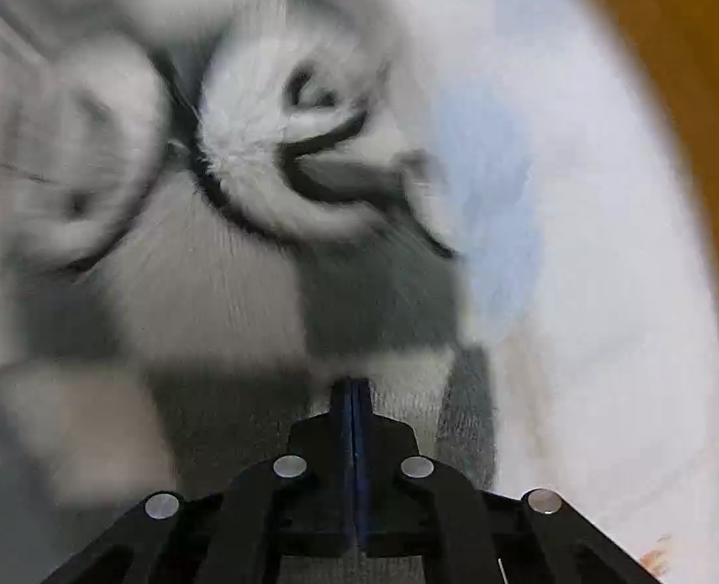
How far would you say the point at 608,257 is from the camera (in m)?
0.183

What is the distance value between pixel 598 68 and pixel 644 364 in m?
0.181

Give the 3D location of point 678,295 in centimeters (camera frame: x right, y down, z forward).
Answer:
(19.8, 0.3, 19.4)

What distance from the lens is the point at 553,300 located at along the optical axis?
0.172 meters

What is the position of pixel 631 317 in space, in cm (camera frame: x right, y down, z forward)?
(15.0, 1.4, 18.8)

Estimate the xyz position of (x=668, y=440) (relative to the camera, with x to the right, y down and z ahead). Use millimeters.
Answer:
(191, 92, 184)

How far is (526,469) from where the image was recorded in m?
0.165

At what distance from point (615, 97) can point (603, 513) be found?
24.9 centimetres

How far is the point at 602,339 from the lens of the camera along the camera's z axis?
18.2cm

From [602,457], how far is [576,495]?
2.5 centimetres

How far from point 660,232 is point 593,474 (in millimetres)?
147

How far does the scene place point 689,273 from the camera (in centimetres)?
19.7

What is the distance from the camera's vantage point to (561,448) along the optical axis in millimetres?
172

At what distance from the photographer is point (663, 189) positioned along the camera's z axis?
200 millimetres

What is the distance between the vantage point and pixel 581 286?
17.7 centimetres

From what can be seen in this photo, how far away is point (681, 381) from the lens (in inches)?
7.40

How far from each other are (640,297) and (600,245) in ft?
0.148
